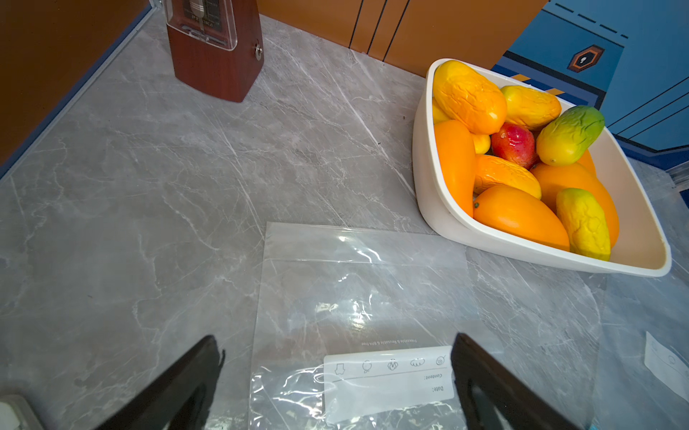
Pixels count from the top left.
Report the depth value at the spot at pixel (397,316). A rough figure will do.
27 centimetres.
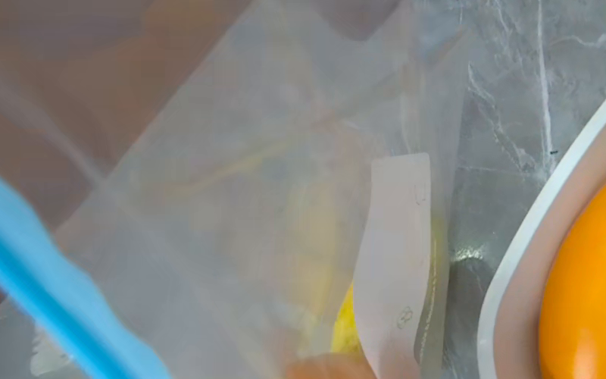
Report the depth value at the spot at pixel (537,168). A rough figure will do.
33 centimetres.
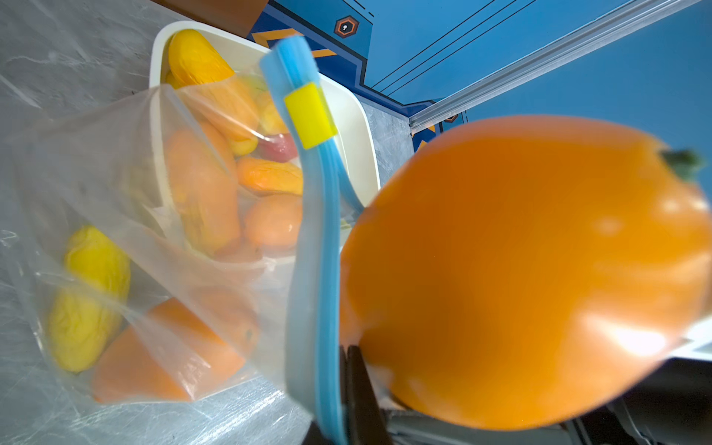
Report the depth value at the spot at pixel (472,39). A rough figure will do.
54 centimetres.
